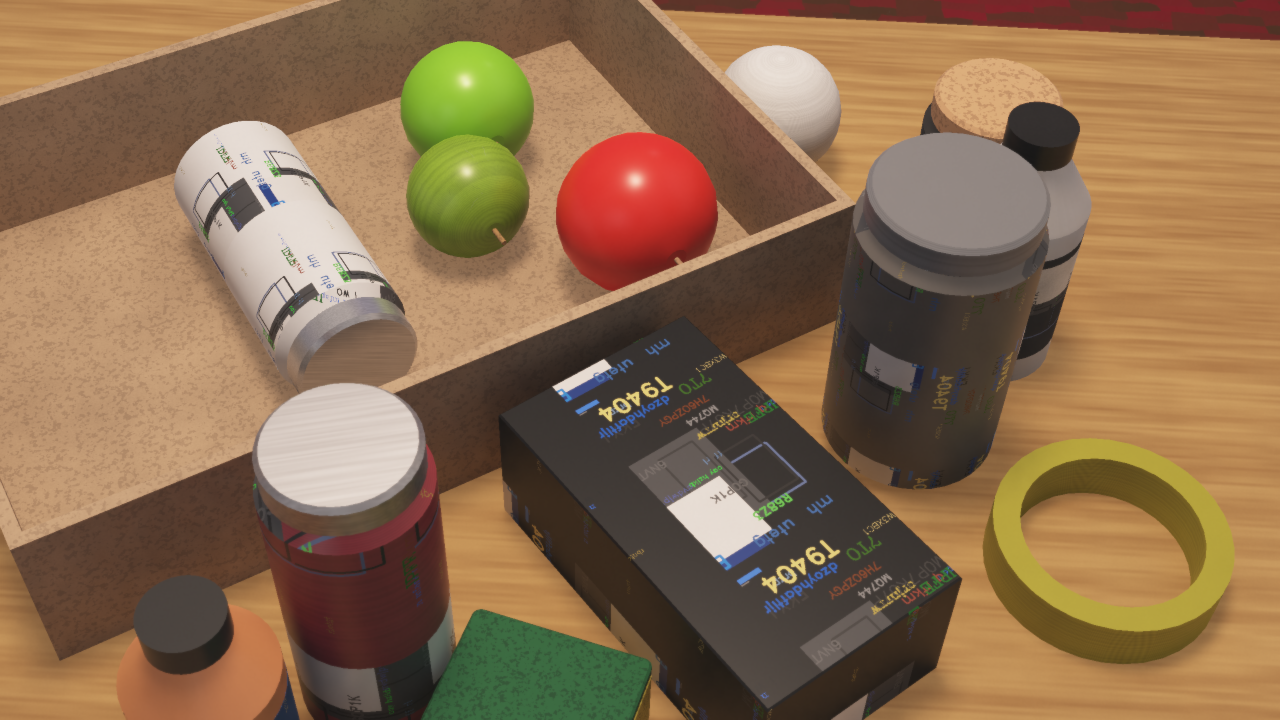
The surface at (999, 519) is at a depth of 673 millimetres.
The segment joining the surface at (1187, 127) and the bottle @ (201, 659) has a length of 614 millimetres.
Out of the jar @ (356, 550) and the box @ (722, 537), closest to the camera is the jar.
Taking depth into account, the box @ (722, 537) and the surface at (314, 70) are 373 millimetres apart.
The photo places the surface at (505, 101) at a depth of 800 millimetres.
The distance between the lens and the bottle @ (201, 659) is 523 millimetres.
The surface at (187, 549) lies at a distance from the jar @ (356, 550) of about 145 millimetres.
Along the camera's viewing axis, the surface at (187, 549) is 641 millimetres out.
